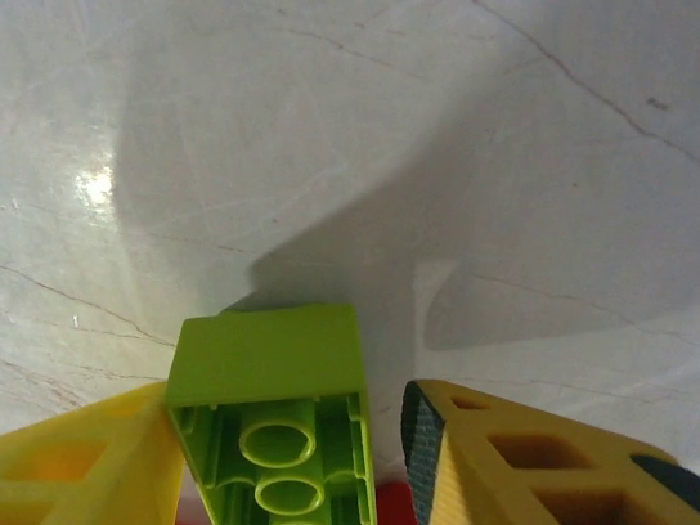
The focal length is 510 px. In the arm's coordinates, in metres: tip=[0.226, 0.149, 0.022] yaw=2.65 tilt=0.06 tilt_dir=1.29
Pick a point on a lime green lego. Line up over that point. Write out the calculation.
Lime green lego: at (265, 396)
Where the gripper would land: (295, 408)
Error right in the image ≈ -0.005 m
Error up in the image ≈ 0.014 m
Image right, in the arm's axes = (cos(yaw), sin(yaw)) = (cos(2.65), sin(2.65)) = (-0.882, 0.472)
Image up, in the arm's axes = (-sin(yaw), cos(yaw)) = (-0.472, -0.882)
Move = error right * image right + error up * image up = -0.005 * (-0.882, 0.472) + 0.014 * (-0.472, -0.882) = (-0.002, -0.015) m
Target = tip + move = (0.226, 0.149) + (-0.002, -0.015) = (0.224, 0.134) m
Distance to move = sqrt((-0.002)^2 + (-0.015)^2) = 0.015 m
Lined up before moving (within 0.02 m)? 0.015 < 0.02, so yes
